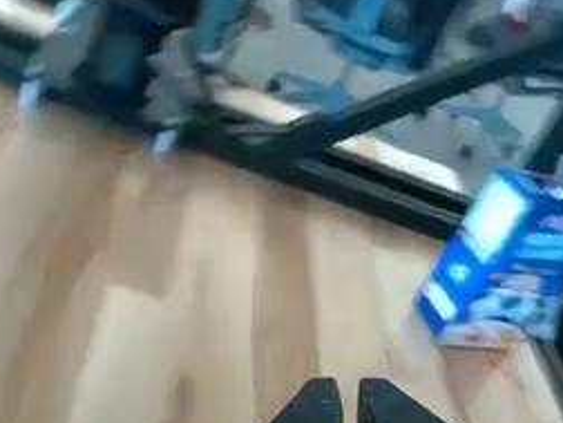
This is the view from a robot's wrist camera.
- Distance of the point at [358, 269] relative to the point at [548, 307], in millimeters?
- 166 mm.
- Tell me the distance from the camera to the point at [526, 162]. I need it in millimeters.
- 622 mm.
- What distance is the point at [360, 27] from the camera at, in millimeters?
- 2938 mm.
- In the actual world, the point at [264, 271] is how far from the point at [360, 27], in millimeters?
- 2581 mm.
